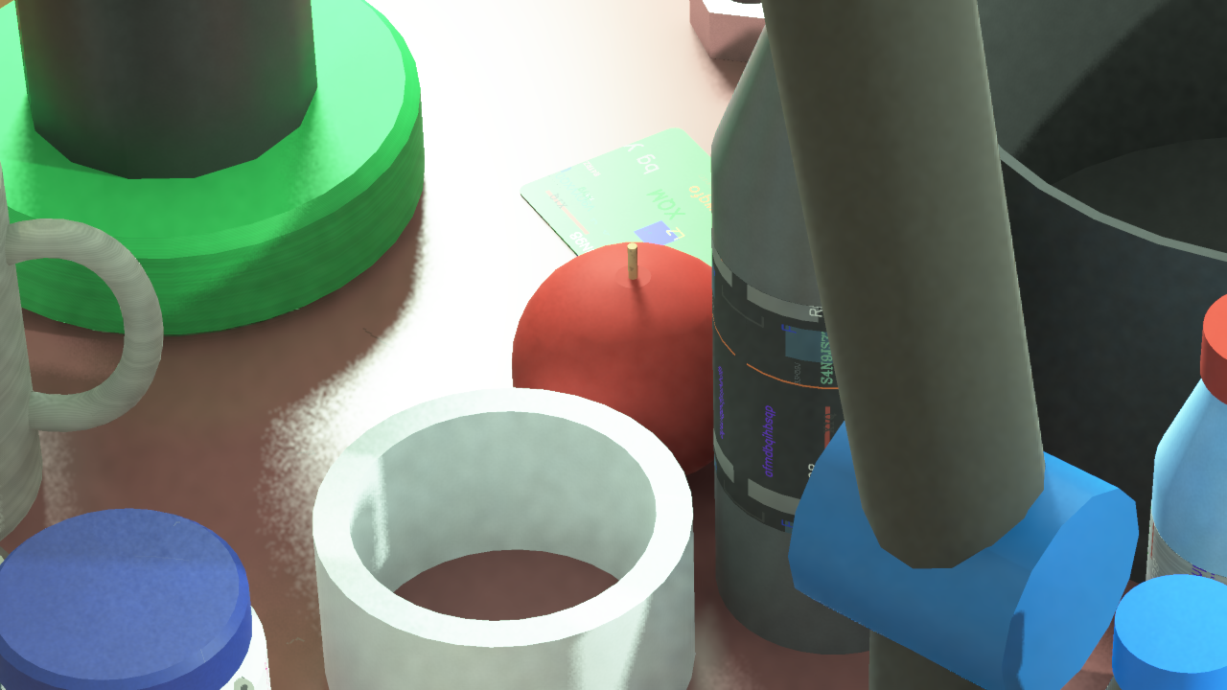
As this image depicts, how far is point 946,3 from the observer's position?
0.89 meters

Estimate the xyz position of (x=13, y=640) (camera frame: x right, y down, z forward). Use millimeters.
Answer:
(-131, 65, 1022)

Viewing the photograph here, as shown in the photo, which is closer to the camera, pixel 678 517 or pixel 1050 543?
pixel 1050 543

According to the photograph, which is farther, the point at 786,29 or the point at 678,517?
the point at 678,517

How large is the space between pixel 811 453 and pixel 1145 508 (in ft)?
0.32

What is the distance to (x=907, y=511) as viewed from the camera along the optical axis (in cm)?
101.0

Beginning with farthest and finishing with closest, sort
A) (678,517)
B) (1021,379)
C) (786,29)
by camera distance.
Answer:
(678,517), (1021,379), (786,29)

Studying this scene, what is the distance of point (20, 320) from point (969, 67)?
1.211 feet

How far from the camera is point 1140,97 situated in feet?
4.31

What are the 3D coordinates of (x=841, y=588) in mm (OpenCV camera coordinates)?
(51, 54, 1043)

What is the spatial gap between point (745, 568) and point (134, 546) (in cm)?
19.3

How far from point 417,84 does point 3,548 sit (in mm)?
188

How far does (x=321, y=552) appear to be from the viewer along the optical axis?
1.15 meters

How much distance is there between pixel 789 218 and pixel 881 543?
9.9 centimetres

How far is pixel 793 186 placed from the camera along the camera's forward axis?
3.577ft

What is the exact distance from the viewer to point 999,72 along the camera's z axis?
4.170 ft

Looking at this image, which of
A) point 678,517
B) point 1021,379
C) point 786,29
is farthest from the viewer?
point 678,517

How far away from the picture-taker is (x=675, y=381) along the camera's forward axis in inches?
46.95

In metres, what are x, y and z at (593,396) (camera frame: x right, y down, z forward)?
(-0.005, 0.013, 1.193)

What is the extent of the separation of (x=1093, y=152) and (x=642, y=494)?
216 mm

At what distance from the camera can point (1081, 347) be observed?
1.16 m

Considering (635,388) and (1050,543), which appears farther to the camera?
(635,388)

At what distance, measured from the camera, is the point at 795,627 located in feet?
3.87
